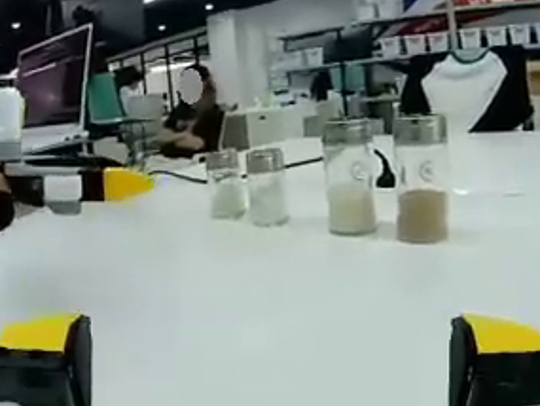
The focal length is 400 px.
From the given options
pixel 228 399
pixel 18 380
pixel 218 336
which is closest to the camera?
pixel 18 380

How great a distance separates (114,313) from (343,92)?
12.451 feet

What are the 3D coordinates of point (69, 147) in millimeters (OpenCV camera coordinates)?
(-430, -108, 776)

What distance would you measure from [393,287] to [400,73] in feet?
17.535

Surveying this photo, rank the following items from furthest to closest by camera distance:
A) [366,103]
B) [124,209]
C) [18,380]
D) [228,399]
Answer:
[366,103], [124,209], [228,399], [18,380]

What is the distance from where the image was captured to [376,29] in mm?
5006

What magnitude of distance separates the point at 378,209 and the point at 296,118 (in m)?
3.428

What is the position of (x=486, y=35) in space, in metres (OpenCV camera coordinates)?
(2.650, -1.946, 4.042)

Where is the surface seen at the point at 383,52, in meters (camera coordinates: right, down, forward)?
(1.562, -2.018, 5.022)

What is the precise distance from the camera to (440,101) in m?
1.181

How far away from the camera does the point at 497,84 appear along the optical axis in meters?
1.000

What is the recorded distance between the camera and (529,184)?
492mm

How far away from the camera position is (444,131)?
1.148 feet

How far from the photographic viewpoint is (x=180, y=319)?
0.295m

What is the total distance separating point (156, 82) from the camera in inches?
224.84

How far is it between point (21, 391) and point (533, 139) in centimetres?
104.7

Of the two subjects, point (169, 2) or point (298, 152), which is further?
point (169, 2)

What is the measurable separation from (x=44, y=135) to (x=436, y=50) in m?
4.901

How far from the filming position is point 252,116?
3.652 meters

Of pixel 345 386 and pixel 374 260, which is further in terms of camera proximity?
pixel 374 260

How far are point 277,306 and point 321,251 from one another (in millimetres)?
110

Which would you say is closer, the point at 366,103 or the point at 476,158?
the point at 476,158

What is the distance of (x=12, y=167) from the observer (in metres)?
0.279
